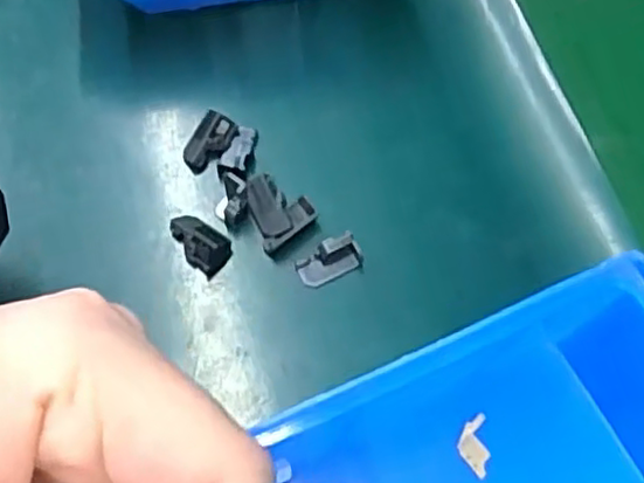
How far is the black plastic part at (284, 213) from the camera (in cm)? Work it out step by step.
Edges: (249, 177), (298, 242)
Physical span ≈ 2.9 cm
Span in pixels = sqrt((298 - 249)^2 + (242 - 177)^2) = 81 px
Focal length ≈ 760 px
Distance from the camera = focal length * physical span / span in pixels = 760 * 2.9 / 81 = 27.2 cm
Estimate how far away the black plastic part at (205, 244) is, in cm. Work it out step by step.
Edges: (170, 221), (229, 262)
Physical span ≈ 2.5 cm
Span in pixels = sqrt((229 - 170)^2 + (262 - 221)^2) = 72 px
Distance from the camera = focal length * physical span / span in pixels = 760 * 2.5 / 72 = 26.4 cm
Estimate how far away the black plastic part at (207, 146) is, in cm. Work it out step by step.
Edges: (228, 116), (190, 172)
Physical span ≈ 2.5 cm
Span in pixels = sqrt((228 - 190)^2 + (172 - 116)^2) = 68 px
Distance from the camera = focal length * physical span / span in pixels = 760 * 2.5 / 68 = 27.9 cm
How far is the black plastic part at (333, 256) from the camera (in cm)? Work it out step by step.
Edges: (296, 274), (358, 245)
Physical span ≈ 2.3 cm
Span in pixels = sqrt((358 - 296)^2 + (274 - 245)^2) = 68 px
Distance from the camera = focal length * physical span / span in pixels = 760 * 2.3 / 68 = 25.7 cm
